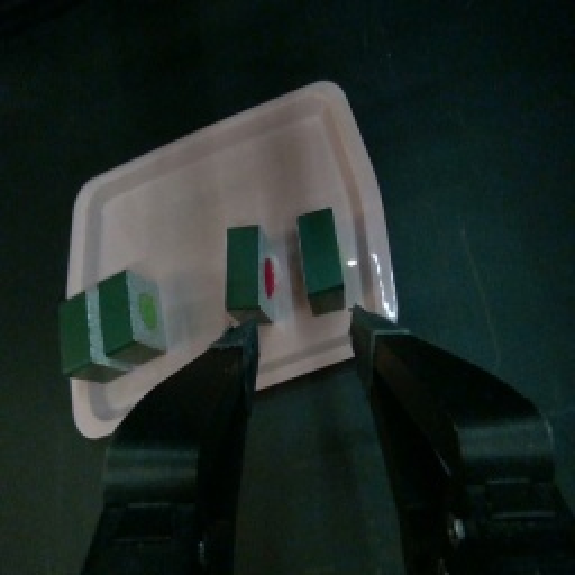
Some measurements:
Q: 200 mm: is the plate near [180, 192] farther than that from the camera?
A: yes
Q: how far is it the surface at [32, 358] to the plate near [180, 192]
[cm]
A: 14.8 cm
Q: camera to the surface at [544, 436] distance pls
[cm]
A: 7.1 cm
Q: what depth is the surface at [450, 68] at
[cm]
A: 25.3 cm
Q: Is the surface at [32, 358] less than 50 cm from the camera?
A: yes
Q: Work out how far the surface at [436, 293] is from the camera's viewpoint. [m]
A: 0.213 m
